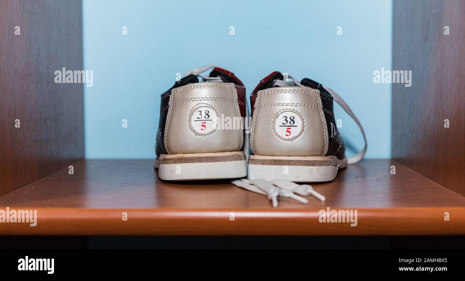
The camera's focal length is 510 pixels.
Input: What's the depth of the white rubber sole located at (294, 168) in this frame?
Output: ~39.1 centimeters
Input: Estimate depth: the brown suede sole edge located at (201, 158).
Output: ~39.0 centimeters
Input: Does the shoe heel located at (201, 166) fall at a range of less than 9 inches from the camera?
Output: No
